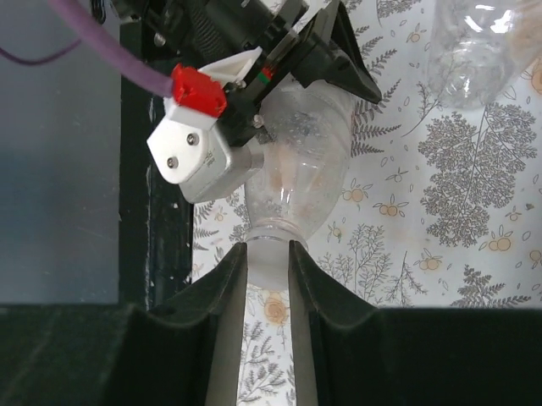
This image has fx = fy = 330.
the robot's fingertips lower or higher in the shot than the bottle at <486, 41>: lower
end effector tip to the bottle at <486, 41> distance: 28.4cm
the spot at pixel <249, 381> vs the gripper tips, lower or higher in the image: lower
